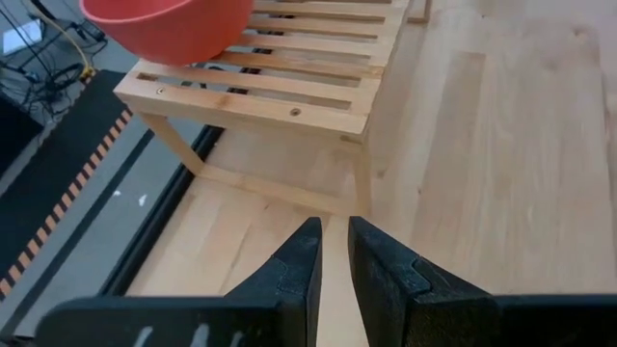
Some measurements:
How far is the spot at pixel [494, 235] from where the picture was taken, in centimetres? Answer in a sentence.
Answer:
The spot at pixel [494, 235] is at a depth of 32.8 centimetres.
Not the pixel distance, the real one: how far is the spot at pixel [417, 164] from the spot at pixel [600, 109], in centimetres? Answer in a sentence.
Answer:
Measured in 3D, the distance from the spot at pixel [417, 164] to the spot at pixel [600, 109] is 23.4 centimetres.
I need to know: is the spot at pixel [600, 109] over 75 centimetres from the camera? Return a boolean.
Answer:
false
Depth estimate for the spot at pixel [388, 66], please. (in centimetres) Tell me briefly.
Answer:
The spot at pixel [388, 66] sits 26.1 centimetres from the camera.
